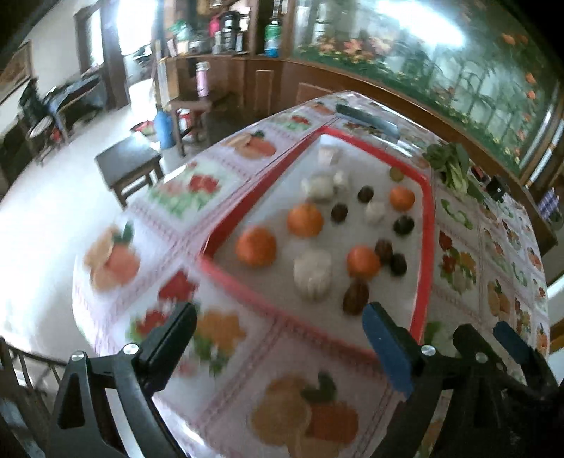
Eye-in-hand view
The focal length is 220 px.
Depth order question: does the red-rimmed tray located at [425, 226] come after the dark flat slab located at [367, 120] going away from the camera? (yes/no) No
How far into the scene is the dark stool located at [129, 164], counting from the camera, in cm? Looks like 66.5 centimeters.
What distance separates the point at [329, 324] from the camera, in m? I'd say 0.171 meters.
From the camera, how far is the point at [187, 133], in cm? About 137.9 centimeters.
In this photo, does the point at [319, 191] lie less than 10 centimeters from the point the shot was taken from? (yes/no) No
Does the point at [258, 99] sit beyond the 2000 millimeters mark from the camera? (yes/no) No
